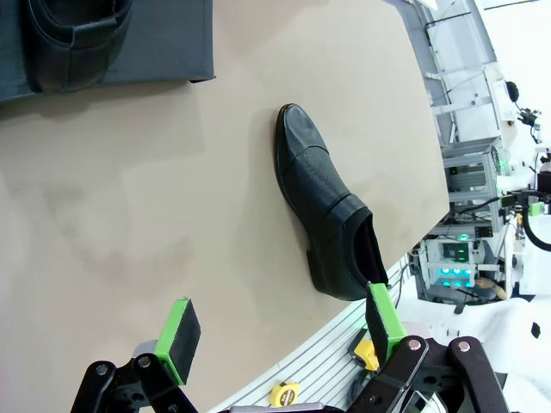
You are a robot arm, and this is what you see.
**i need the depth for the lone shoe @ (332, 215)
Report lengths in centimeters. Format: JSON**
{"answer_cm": 36.5}

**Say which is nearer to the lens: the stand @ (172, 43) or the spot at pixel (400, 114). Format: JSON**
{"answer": "stand @ (172, 43)"}

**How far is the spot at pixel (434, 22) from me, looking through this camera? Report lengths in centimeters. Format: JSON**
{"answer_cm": 283.7}

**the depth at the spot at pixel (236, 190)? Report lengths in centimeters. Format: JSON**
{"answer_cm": 36.3}

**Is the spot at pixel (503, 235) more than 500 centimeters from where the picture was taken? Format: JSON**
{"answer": false}

